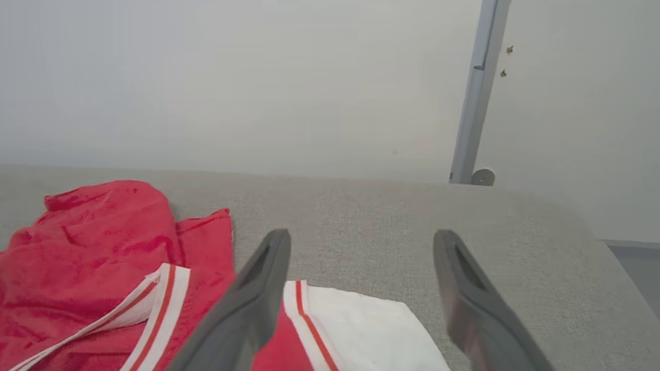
Which is closer to where the photo was taken from, the spot at (x=658, y=255) or the spot at (x=592, y=335)?
=> the spot at (x=592, y=335)
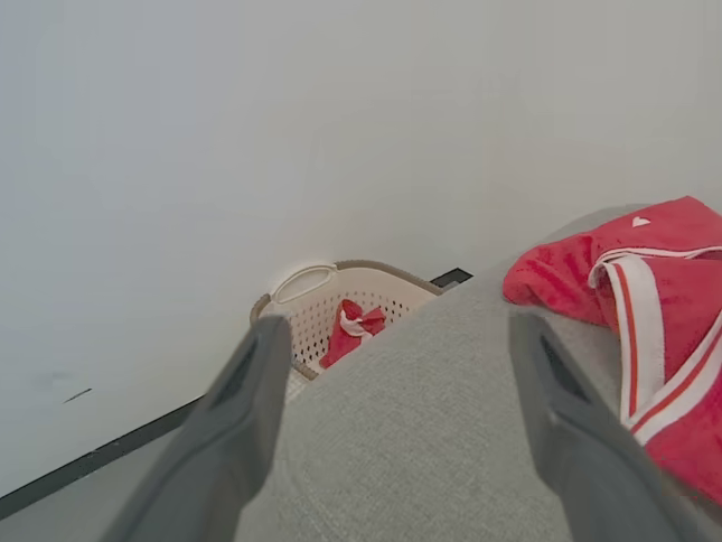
Which is closer to where the photo was taken from, the spot at (x=462, y=190) or the spot at (x=266, y=261)?
=> the spot at (x=266, y=261)
